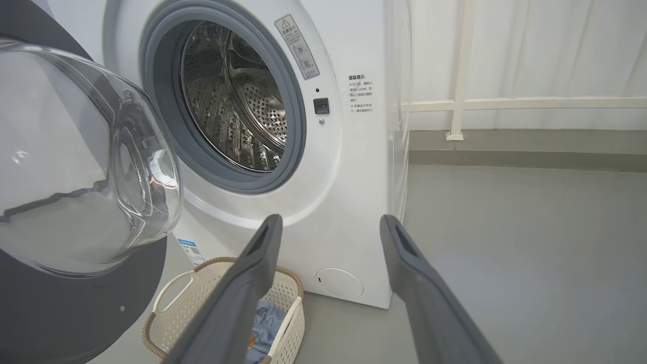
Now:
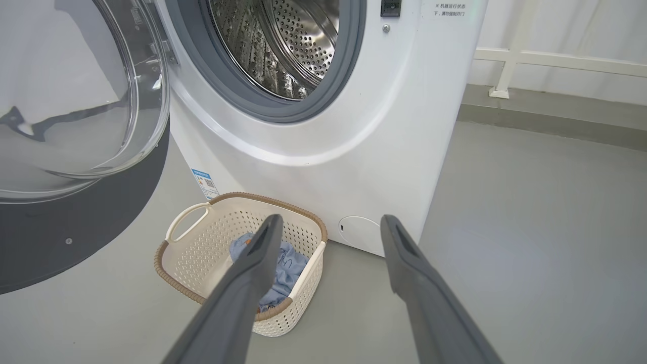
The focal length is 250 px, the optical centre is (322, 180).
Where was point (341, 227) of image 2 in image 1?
[319, 279]
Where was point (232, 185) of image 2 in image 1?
[220, 250]
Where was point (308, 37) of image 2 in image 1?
[277, 114]
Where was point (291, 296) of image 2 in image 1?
[271, 352]
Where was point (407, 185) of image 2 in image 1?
[364, 237]
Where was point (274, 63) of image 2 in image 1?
[249, 138]
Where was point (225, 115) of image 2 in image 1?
[205, 189]
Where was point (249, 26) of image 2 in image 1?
[225, 111]
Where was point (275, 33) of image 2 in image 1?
[249, 113]
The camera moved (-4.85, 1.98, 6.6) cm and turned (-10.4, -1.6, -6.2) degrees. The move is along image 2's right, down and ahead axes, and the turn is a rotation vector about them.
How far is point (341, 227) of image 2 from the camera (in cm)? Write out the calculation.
Same point in image 1: (319, 279)
Lens distortion: small
Without the rotation = (319, 279) rotated by (10.4, 1.6, 6.2) degrees = (318, 229)
Parallax in x = 318 - 341 = -23 px
Pixels from centre = 318 - 322 = -4 px
Depth = (focal length * move right - pixels from centre * move ahead) / parallax = (250 * (-4.85) - (-4) * 6.6) / (-23) = (-1212.5 - (-26.4)) / (-23) = -1186.1 / (-23) = 51.6 cm
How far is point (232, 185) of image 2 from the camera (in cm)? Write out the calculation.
Same point in image 1: (220, 250)
Lens distortion: small
Without the rotation = (220, 250) rotated by (10.4, 1.6, 6.2) degrees = (227, 192)
Parallax in y = 192 - 185 = 7 px, too small to triangulate
Estimated depth ≈ 59.0 cm
